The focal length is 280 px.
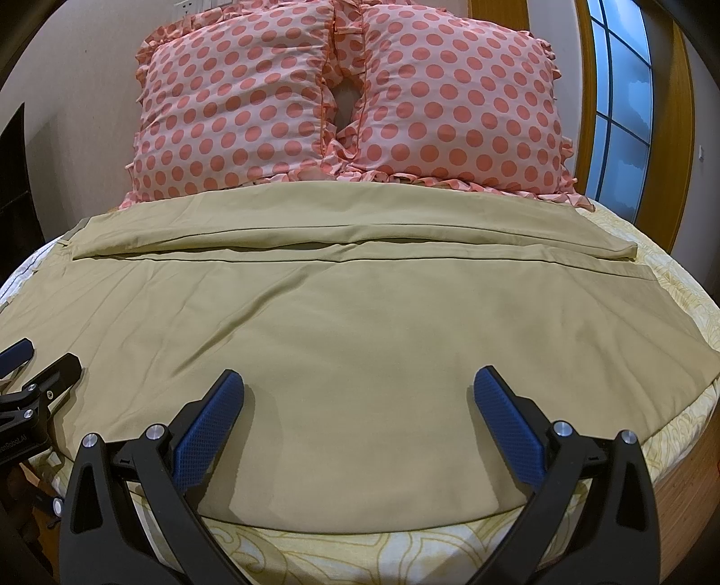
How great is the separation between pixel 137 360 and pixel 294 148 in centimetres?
39.4

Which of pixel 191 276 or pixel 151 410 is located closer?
pixel 151 410

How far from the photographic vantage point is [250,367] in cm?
12.1

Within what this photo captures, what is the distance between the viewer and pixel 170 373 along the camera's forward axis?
11.4 centimetres

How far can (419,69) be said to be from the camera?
0.327 meters

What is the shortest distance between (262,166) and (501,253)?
380 mm

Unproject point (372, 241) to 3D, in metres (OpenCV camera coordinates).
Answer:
(0.010, -0.040, 0.215)

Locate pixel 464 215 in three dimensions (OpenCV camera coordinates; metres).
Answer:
(0.114, -0.084, 0.279)

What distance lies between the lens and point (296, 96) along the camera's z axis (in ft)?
1.230

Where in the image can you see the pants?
(360,315)

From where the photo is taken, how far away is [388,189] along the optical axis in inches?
11.31

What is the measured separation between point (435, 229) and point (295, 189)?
0.579ft

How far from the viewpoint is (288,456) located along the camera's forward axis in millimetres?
87

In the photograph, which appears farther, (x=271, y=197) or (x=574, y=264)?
(x=271, y=197)

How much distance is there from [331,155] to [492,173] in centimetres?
26.4

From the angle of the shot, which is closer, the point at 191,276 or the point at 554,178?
the point at 191,276

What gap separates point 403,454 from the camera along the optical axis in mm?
89

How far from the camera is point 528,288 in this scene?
0.163m

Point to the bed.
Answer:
[360,554]
